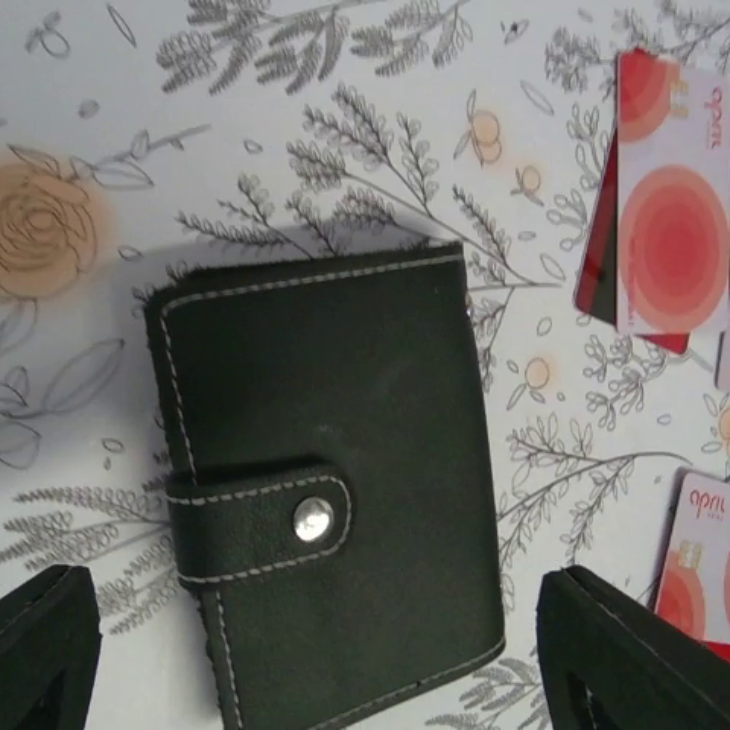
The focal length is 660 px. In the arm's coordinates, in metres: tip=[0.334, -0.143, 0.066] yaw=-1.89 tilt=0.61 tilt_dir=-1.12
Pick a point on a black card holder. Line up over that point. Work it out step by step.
Black card holder: pixel (330, 493)
Spot straight below the gripper: (230, 532)
Offset right in the image ≈ 0.023 m
Offset up in the image ≈ 0.006 m
Image right, in the arm's axes = (cos(yaw), sin(yaw)) = (cos(-1.89), sin(-1.89)) = (-0.314, -0.949)
Image up, in the arm's axes = (-sin(yaw), cos(yaw)) = (0.949, -0.314)
Move = offset right × image right + offset up × image up = 0.023 × (-0.314, -0.949) + 0.006 × (0.949, -0.314) = (-0.002, -0.024) m
Target = tip + move = (0.334, -0.143) + (-0.002, -0.024) = (0.332, -0.167) m
Length of the move = √((-0.002)² + (-0.024)²) = 0.024 m
Lined up already (within 0.02 m)? 0.024 ≥ 0.02, so no
